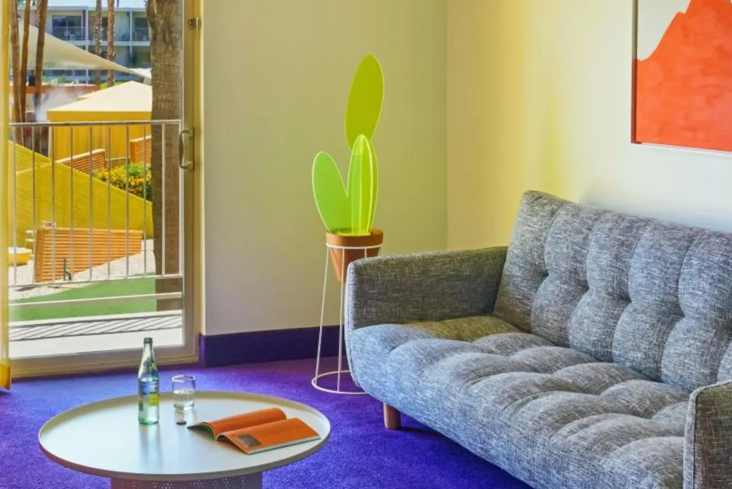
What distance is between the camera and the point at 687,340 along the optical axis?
3890 mm

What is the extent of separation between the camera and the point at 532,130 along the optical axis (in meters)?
5.33

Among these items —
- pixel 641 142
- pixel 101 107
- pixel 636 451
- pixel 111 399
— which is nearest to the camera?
pixel 636 451

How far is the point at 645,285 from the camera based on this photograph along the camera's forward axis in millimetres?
4132

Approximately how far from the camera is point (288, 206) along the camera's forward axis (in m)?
5.79

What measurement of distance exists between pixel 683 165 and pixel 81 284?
115 inches

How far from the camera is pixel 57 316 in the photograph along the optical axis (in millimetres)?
5803

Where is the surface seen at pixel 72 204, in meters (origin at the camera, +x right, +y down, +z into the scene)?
(-1.39, -0.19, 5.71)

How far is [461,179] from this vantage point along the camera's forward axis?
5.98m

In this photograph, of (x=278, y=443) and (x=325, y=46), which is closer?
(x=278, y=443)

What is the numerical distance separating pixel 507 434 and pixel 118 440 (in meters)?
1.15

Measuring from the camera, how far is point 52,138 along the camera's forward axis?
5.54 meters

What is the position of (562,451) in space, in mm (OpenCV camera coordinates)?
(546, 574, 3412)

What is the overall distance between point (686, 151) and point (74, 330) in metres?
3.05

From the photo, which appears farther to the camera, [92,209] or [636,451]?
[92,209]

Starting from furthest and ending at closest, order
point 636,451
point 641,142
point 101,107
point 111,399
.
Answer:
point 101,107 > point 641,142 > point 111,399 > point 636,451

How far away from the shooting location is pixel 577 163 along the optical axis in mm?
5030

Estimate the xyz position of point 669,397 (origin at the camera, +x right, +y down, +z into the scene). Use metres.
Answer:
(0.93, 0.47, 3.74)

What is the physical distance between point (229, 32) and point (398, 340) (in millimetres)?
1846

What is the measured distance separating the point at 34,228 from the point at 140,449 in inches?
103

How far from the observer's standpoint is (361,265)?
476 cm

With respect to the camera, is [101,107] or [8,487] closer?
[8,487]

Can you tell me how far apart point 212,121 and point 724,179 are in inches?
95.3
